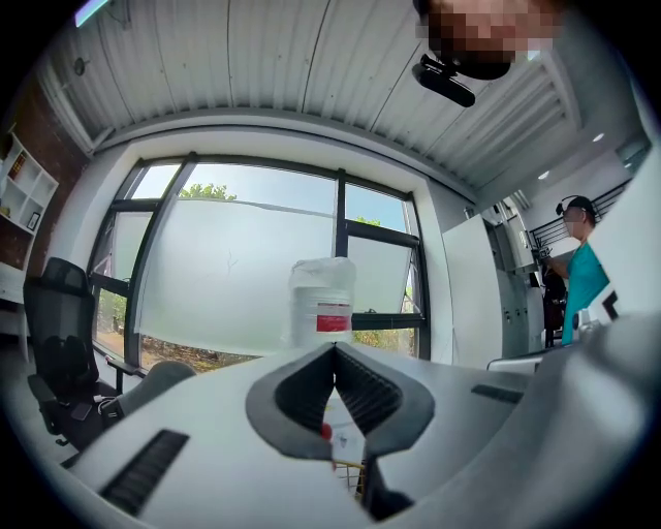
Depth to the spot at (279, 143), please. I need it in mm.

Around 1214 mm

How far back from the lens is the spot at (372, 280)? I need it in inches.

Around 54.0 in

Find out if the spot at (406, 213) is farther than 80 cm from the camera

Yep

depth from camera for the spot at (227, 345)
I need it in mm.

Around 931 mm

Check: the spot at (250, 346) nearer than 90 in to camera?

Yep

